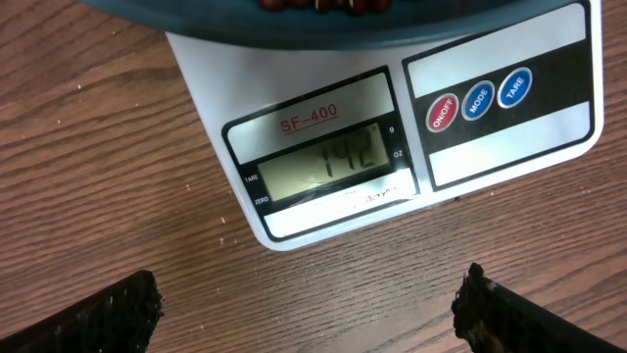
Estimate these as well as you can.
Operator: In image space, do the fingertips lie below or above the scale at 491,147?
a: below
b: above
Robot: a
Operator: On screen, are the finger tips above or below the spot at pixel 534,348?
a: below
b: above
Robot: b
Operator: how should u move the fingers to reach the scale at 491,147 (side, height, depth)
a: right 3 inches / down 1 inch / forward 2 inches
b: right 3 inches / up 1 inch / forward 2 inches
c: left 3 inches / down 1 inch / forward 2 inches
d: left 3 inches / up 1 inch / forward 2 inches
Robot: b
